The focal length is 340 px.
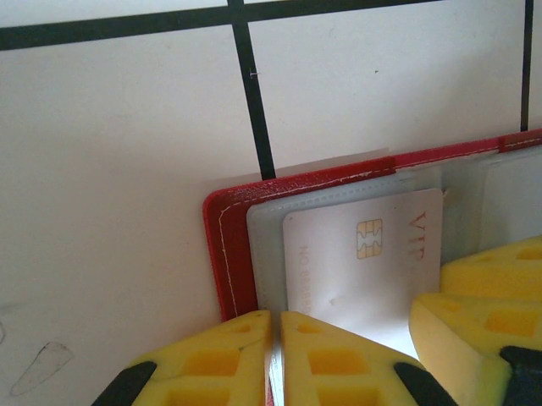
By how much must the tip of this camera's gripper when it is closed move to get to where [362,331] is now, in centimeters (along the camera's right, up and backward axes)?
(2.7, -0.5, -0.9)

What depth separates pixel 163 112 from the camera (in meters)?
0.077

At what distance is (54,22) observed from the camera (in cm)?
6.6

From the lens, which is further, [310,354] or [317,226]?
[317,226]

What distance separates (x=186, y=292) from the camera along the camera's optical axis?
0.088 m

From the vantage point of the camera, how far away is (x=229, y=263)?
87mm

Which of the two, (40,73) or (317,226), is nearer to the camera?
(40,73)

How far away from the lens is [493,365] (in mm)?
66

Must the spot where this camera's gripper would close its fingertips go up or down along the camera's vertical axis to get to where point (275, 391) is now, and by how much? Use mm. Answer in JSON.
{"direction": "down", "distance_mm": 20}

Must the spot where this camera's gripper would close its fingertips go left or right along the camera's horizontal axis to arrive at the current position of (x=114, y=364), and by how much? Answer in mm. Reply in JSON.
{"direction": "left", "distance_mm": 41}

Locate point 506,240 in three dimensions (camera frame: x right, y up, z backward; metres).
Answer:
(0.086, -0.013, -0.120)

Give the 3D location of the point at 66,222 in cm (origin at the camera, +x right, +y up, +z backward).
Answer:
(-4.5, -0.4, -7.4)

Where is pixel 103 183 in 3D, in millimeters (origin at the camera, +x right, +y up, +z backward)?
(-38, 5, -75)

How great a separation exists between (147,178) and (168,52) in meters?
0.029

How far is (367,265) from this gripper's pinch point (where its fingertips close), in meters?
0.032

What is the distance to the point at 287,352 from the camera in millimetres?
67

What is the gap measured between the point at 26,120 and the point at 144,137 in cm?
2.3

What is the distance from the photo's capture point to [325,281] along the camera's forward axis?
0.310ft

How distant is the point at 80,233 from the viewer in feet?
0.249

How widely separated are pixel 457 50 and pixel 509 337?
0.271ft

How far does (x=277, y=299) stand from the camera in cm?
9.1

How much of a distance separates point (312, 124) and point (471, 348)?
0.064 meters

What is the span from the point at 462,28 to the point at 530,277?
0.251 feet

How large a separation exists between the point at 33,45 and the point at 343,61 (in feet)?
0.234
